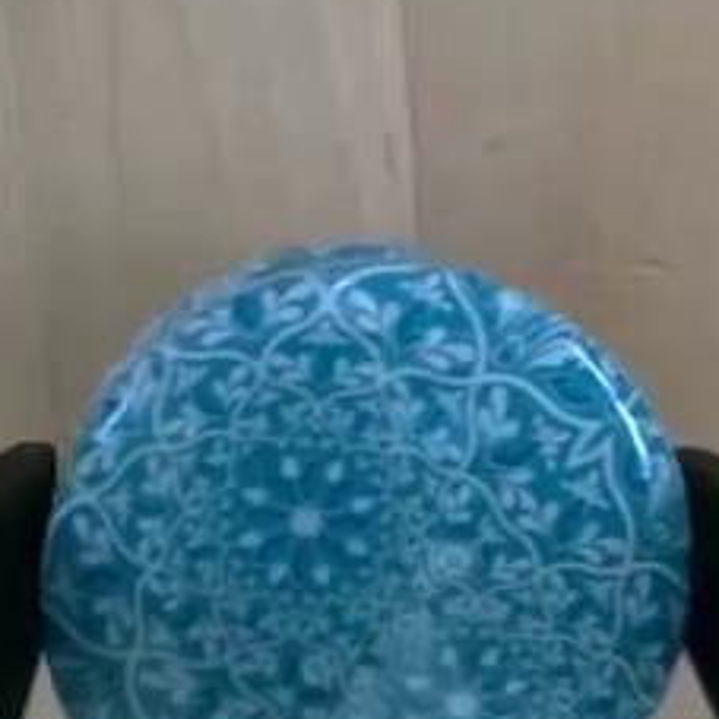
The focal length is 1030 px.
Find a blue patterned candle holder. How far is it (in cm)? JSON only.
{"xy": [365, 593], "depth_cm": 8.9}
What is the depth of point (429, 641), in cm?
9.0
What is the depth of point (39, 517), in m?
0.094
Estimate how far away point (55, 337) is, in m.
0.125
